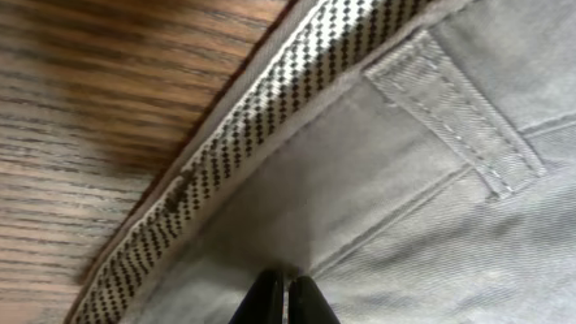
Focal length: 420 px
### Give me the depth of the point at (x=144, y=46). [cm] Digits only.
6.7

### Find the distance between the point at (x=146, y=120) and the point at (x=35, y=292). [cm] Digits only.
5.4

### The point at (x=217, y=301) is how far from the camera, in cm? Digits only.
9.7

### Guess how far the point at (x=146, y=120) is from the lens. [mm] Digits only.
75

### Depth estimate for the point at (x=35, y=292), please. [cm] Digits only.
9.7

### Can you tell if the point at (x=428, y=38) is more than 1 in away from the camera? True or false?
true

